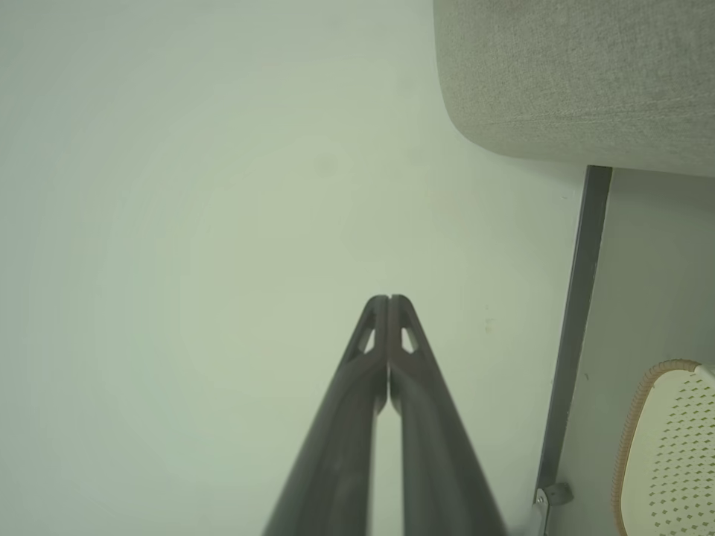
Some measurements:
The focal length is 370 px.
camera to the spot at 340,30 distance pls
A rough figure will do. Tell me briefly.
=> Along the camera's viewing axis, the spot at 340,30 is 49 cm out.
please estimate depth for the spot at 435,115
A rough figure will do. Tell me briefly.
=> The camera is separated from the spot at 435,115 by 54 cm.
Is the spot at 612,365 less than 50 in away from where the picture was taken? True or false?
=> true
